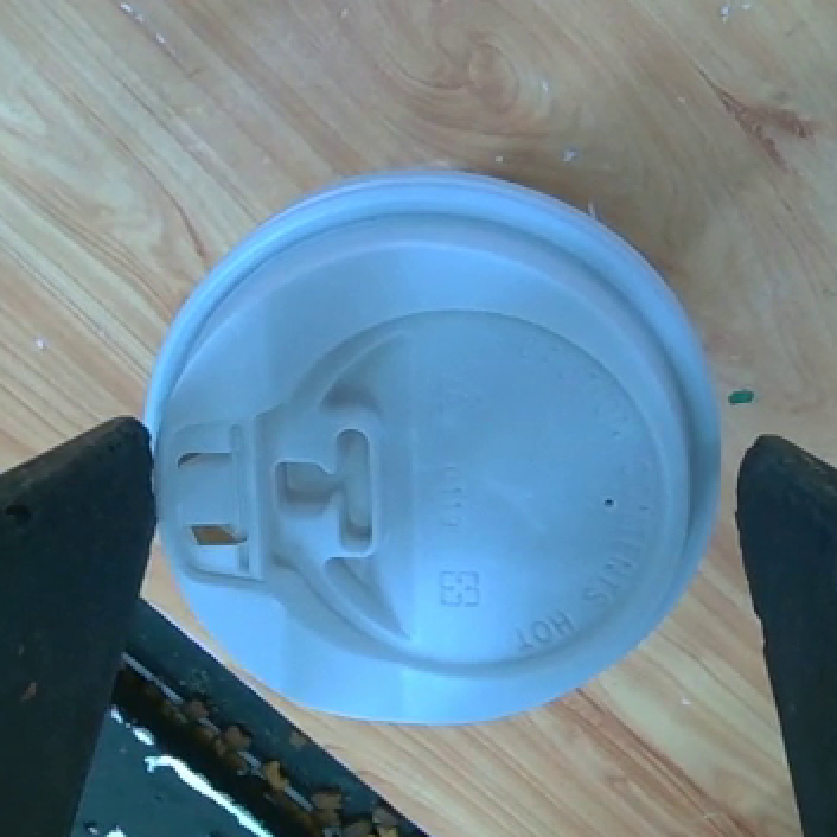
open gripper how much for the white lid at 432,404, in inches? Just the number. 3.2
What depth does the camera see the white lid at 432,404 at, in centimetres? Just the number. 14.3
